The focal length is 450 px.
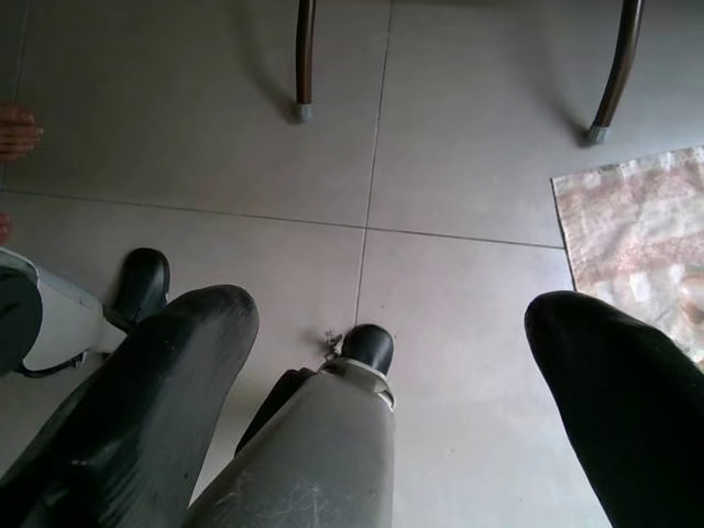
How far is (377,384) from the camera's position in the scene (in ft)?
1.047

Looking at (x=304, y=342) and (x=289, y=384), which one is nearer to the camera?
(x=289, y=384)

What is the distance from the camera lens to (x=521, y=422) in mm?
601

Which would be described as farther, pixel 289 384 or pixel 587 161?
pixel 587 161

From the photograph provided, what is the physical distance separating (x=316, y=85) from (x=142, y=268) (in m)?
0.369

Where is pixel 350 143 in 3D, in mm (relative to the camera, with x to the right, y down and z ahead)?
(-2, -171, 652)

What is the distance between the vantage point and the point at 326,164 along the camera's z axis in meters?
0.651

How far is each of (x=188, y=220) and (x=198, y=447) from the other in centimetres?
62.2

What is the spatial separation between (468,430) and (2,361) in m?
0.528

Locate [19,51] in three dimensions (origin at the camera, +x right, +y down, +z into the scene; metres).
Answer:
(-0.529, -0.332, 0.703)

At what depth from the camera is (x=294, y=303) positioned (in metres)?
0.636

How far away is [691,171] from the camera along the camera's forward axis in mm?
624

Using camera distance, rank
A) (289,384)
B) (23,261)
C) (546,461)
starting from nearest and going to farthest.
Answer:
(289,384), (23,261), (546,461)

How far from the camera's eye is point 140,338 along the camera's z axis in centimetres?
7.0

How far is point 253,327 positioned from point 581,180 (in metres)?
0.645

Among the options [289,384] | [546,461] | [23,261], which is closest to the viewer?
[289,384]

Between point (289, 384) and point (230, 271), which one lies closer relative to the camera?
point (289, 384)

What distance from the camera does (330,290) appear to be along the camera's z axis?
636mm

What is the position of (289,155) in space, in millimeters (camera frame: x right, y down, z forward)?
(-91, -154, 655)

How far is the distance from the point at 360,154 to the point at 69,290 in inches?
16.18

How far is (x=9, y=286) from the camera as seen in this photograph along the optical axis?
11.70 inches

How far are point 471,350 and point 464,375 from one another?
36 millimetres

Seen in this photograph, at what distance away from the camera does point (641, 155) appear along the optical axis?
2.067 feet
